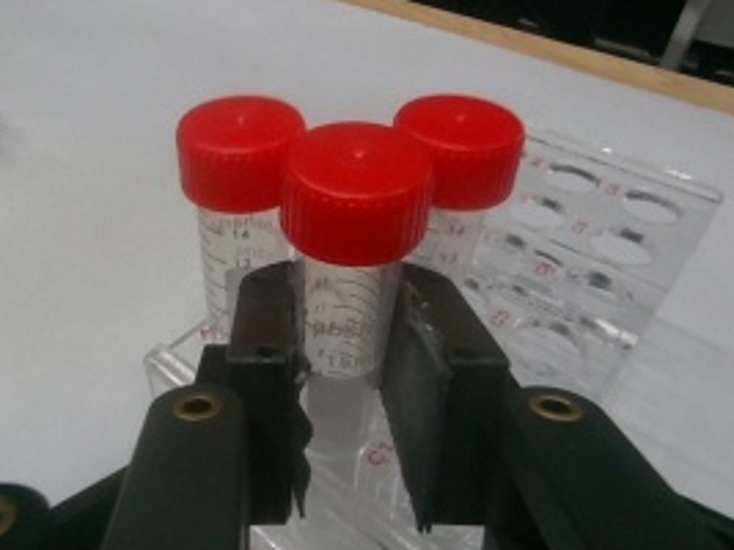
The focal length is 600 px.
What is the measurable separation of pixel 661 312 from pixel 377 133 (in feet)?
0.74

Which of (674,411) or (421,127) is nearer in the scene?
(421,127)

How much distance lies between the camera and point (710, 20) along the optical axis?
1.58 m

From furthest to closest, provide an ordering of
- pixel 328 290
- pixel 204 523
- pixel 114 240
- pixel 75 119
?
pixel 75 119, pixel 114 240, pixel 328 290, pixel 204 523

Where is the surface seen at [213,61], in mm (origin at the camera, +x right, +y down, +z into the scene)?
(-110, -151, 413)

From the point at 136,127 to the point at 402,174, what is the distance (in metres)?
0.32

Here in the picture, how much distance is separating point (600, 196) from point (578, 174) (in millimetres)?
15

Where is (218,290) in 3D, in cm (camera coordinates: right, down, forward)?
(-2.3, 0.2, 8.9)

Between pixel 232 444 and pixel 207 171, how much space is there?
38mm

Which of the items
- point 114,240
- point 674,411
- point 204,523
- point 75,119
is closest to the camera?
point 204,523

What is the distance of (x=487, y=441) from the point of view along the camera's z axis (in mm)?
77

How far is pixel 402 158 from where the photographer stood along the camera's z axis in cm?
6.8

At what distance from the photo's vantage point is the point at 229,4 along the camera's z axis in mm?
504

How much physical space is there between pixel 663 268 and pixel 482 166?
0.366 feet

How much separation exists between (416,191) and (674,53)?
1.79 meters

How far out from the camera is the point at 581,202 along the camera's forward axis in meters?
0.19

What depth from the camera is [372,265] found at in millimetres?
68

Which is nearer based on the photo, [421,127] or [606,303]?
[421,127]

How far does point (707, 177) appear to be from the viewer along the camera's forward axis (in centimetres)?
34.3

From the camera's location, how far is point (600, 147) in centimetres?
36.1

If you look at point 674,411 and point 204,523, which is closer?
point 204,523

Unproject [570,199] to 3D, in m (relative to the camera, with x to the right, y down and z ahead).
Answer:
(0.059, -0.022, 0.189)

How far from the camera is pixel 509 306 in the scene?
15.5cm
